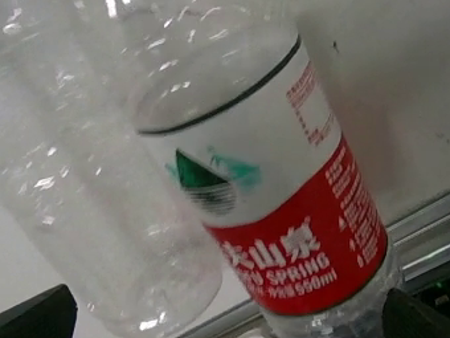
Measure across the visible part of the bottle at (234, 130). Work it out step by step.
Real span ≈ 5.7 cm
Edges: (164, 168), (319, 85)
Span in pixels = √((319 - 164)² + (168 - 85)²) = 176 px
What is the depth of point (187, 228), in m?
0.262
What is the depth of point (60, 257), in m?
0.284
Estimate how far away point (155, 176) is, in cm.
24.3
